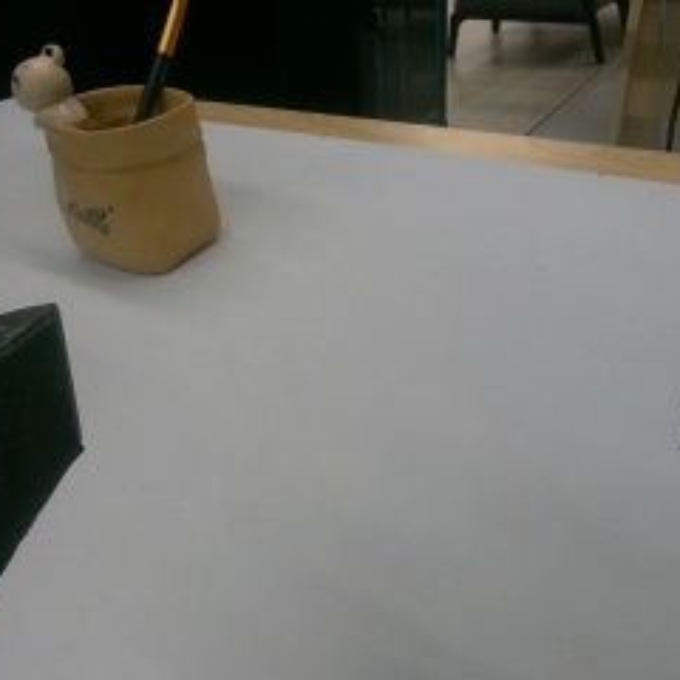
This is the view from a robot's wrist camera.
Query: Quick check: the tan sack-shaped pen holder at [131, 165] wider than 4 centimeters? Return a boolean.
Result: true
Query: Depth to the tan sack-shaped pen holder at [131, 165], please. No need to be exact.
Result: About 29 centimeters.
